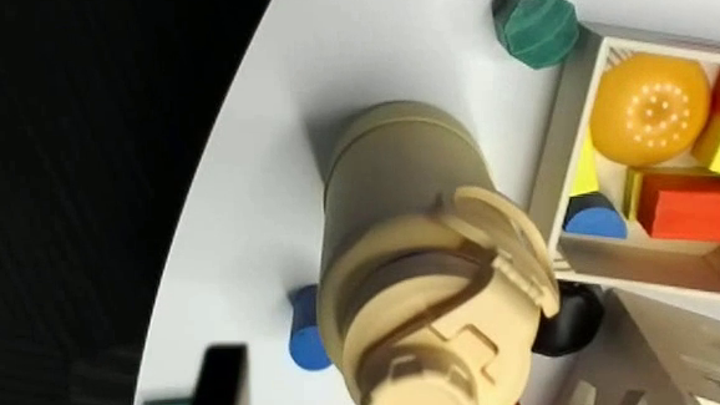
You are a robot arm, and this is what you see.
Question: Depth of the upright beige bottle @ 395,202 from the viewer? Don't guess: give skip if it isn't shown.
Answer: about 380 millimeters

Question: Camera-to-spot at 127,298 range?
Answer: about 1444 millimeters

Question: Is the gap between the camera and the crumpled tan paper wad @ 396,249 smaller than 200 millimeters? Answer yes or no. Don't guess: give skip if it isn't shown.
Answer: skip

